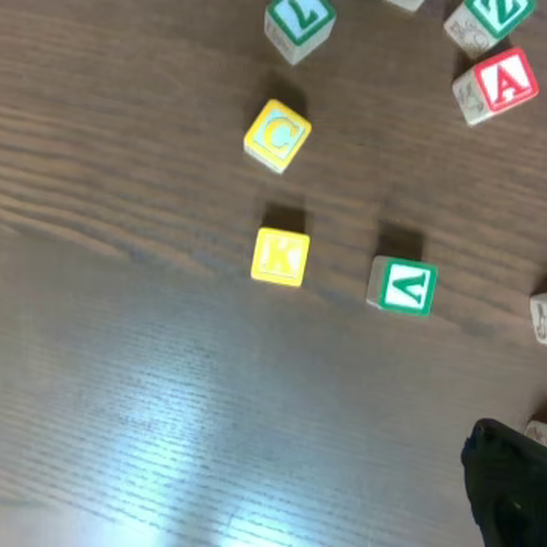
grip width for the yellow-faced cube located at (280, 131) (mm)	29
